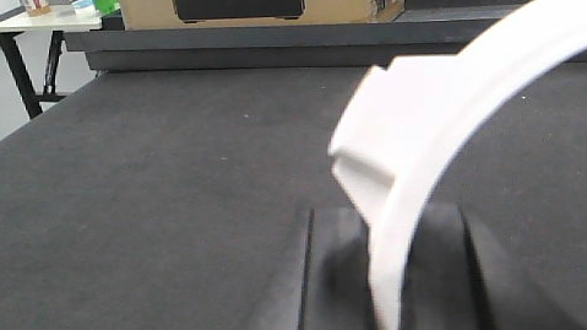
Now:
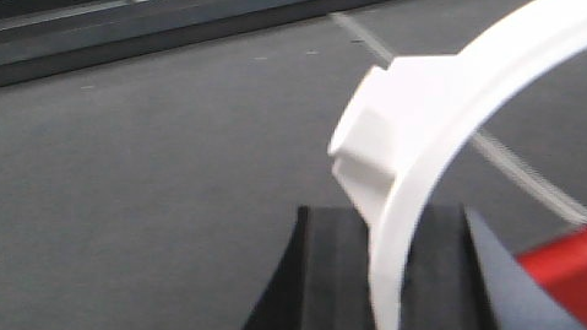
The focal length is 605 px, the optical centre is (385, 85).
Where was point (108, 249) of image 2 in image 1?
[168, 303]
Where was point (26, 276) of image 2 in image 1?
out of view
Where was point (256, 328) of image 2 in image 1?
on the gripper
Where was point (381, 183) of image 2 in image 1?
moved
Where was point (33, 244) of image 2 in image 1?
[88, 286]
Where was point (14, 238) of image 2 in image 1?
[69, 275]
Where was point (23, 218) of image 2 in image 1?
[82, 250]
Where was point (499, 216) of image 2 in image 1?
out of view
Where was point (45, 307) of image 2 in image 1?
out of view
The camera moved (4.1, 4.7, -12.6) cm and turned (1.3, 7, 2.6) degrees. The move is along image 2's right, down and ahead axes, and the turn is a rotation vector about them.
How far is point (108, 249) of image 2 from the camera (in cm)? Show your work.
Same point in image 1: (168, 303)
Lens distortion: small
With the camera's turn undone = (168, 303) rotated by (-1.3, -7, -2.6) degrees = (89, 343)
Parallax in y = 343 - 249 = 94 px
Pixels from centre = 343 - 85 = 258 px
Depth = (focal length * move down - pixels from centre * move ahead) / parallax = (605 * 4.7 - 258 * (-12.6)) / 94 = (2843.5 - (-3250.8)) / 94 = 6094.3 / 94 = 64.8 cm
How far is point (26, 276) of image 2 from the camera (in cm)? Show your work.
Same point in image 1: out of view, so can't triangulate
Depth ~ 63.1 cm
